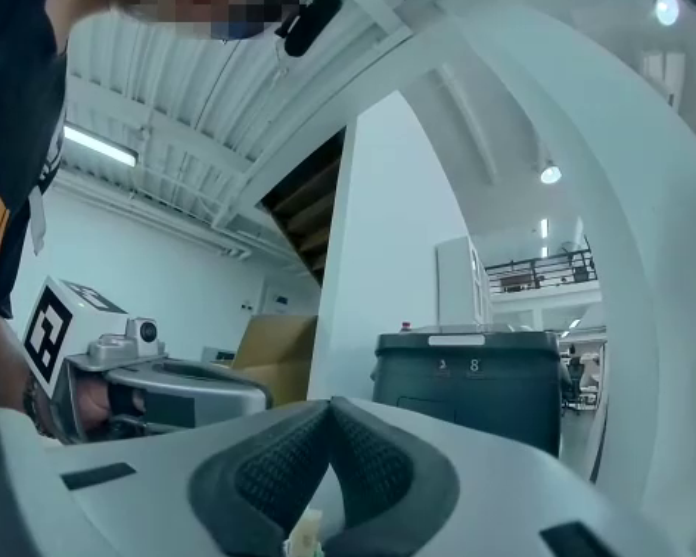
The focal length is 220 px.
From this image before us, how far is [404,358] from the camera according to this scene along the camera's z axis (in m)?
0.58

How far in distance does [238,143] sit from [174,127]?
2.164ft

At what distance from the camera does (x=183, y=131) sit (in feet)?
5.34

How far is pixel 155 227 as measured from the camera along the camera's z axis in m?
2.82

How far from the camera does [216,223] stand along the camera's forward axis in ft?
9.50

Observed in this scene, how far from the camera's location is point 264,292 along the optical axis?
3937 mm

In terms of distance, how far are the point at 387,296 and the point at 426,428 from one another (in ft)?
3.23

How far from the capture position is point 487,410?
1.399ft

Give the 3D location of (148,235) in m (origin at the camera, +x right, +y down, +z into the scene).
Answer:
(-3.156, -0.720, 2.761)

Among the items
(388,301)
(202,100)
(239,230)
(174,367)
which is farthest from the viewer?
(239,230)

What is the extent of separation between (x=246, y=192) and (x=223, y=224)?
94.1 cm

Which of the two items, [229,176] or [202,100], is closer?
[202,100]

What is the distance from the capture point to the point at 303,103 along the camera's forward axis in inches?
61.20

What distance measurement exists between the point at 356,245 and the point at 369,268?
12.2 centimetres

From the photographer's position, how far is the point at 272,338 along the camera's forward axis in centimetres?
75.3

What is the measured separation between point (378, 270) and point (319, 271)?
6.212 feet

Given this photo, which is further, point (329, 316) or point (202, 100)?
point (202, 100)

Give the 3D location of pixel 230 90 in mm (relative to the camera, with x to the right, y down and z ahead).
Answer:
(-958, -1594, 1409)

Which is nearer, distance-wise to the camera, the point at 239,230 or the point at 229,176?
the point at 229,176

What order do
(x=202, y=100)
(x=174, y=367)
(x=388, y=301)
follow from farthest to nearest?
(x=202, y=100)
(x=388, y=301)
(x=174, y=367)

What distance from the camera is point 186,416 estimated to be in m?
0.10

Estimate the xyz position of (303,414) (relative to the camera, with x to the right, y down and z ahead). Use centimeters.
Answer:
(-1.9, 5.9, 8.6)

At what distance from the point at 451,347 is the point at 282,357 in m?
0.58
